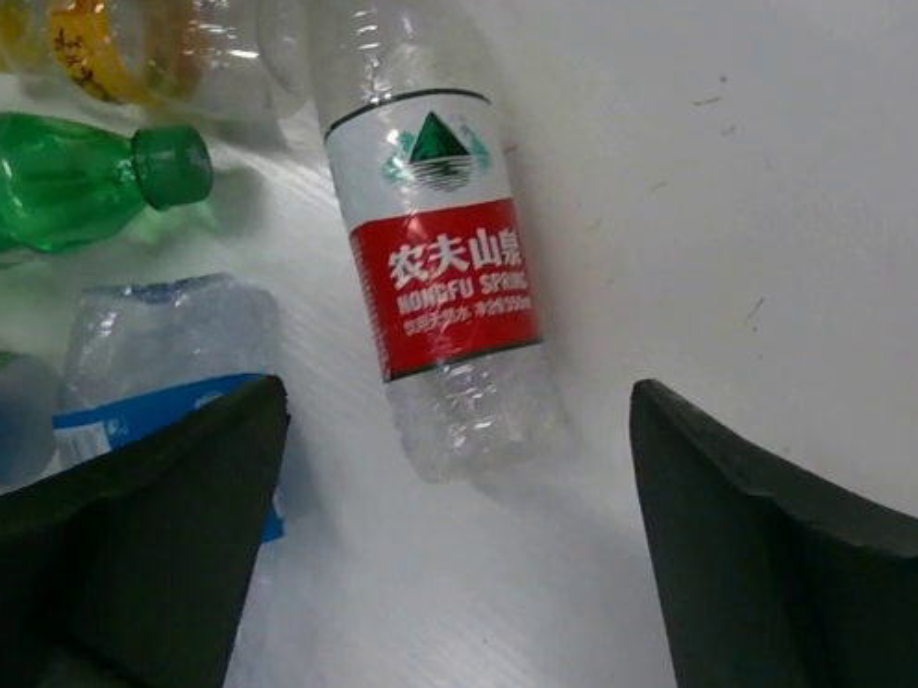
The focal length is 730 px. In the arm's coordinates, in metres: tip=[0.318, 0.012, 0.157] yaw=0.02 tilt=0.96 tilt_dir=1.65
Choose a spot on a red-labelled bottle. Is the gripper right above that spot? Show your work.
Red-labelled bottle: pixel (402, 74)
Spot straight below the gripper: (488, 383)
Gap right in the picture ≈ -0.030 m
Gap up in the picture ≈ 0.103 m
Picture right, in the arm's axes = (cos(yaw), sin(yaw)) = (cos(0.02), sin(0.02)) = (1.000, 0.020)
Picture up, in the arm's axes = (-sin(yaw), cos(yaw)) = (-0.020, 1.000)
Move = gap right × picture right + gap up × picture up = -0.030 × (1.000, 0.020) + 0.103 × (-0.020, 1.000) = (-0.032, 0.102) m
Goal = tip + move = (0.318, 0.012) + (-0.032, 0.102) = (0.286, 0.114) m
Length of the move = √((-0.032)² + 0.102²) = 0.107 m
Lined up (within 0.02 m)? 0.107 ≥ 0.02, so no
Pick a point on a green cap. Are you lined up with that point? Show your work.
Green cap: pixel (173, 163)
Spot straight below the gripper: (488, 383)
Gap right in the picture ≈ -0.119 m
Gap up in the picture ≈ 0.079 m
Picture right, in the arm's axes = (cos(yaw), sin(yaw)) = (cos(0.02), sin(0.02)) = (1.000, 0.020)
Picture up, in the arm's axes = (-sin(yaw), cos(yaw)) = (-0.020, 1.000)
Move = gap right × picture right + gap up × picture up = -0.119 × (1.000, 0.020) + 0.079 × (-0.020, 1.000) = (-0.121, 0.077) m
Goal = tip + move = (0.318, 0.012) + (-0.121, 0.077) = (0.197, 0.089) m
Length of the move = √((-0.121)² + 0.077²) = 0.143 m
Lined up (within 0.02 m)? 0.143 ≥ 0.02, so no
